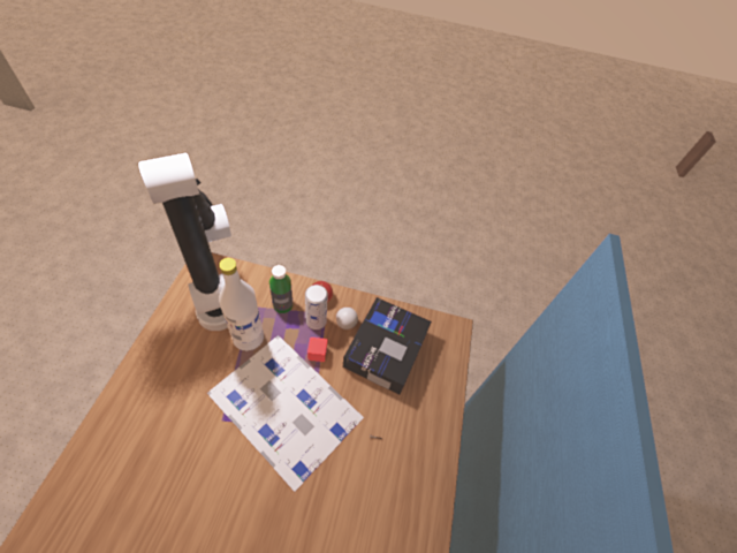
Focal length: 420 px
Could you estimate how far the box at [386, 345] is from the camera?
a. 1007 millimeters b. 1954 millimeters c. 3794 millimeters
a
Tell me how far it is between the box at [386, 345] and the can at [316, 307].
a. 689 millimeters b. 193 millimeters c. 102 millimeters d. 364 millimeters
b
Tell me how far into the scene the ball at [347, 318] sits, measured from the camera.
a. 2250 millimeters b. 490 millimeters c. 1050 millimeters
c
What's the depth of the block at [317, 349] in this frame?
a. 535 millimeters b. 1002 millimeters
b
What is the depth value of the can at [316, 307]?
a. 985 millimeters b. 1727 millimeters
a
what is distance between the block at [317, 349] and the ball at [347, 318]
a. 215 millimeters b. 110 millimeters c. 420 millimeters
b
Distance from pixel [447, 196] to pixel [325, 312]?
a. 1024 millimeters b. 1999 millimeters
b
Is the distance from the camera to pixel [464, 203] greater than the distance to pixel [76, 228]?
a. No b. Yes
b
